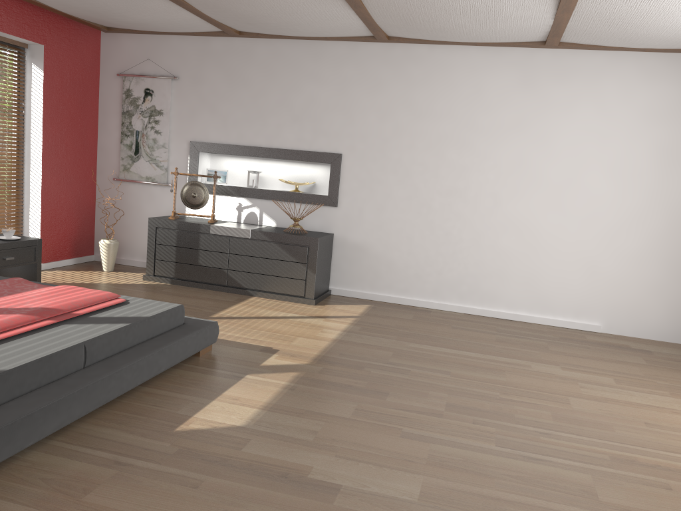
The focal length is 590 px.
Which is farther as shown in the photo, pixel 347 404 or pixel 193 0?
pixel 193 0

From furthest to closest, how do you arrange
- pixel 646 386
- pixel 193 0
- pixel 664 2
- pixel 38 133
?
pixel 38 133 → pixel 193 0 → pixel 646 386 → pixel 664 2

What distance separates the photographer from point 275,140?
5.79 meters

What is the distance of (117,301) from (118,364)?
723 millimetres

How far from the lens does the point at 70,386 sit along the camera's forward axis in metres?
2.53

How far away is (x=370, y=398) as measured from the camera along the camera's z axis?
320 centimetres

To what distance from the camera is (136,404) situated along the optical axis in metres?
2.84

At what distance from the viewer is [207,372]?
11.0ft

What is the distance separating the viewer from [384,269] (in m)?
5.66

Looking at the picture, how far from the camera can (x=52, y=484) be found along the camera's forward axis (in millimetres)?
2110

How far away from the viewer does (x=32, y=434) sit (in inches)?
89.1

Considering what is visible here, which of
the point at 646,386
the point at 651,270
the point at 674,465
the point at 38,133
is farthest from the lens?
the point at 38,133

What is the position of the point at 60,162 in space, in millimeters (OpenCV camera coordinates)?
(-2754, -911, 5794)

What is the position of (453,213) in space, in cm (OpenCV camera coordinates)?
(105, -38, 544)

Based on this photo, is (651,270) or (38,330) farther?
(651,270)

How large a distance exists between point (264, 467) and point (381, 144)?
12.3 ft

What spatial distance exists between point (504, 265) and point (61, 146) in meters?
4.41

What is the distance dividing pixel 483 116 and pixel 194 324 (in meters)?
3.19

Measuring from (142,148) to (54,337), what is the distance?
3758mm

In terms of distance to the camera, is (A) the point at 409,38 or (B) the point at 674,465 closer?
(B) the point at 674,465

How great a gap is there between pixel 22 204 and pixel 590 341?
5284mm

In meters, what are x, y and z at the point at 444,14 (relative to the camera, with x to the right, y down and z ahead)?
(0.72, -1.66, 4.08)

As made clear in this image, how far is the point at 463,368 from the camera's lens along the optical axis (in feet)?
12.7
